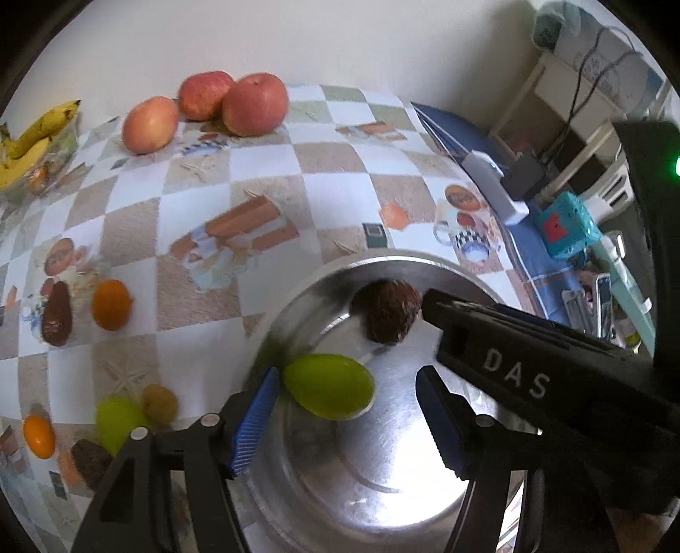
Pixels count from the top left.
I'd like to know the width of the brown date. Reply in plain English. The width of the brown date is 4.5cm.
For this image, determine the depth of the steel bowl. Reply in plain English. The camera sees the steel bowl at a depth of 14.1cm.
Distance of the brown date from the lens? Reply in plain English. The camera sees the brown date at a depth of 17.7cm.
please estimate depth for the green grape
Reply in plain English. Measured from the camera, the green grape is 13.5cm away.
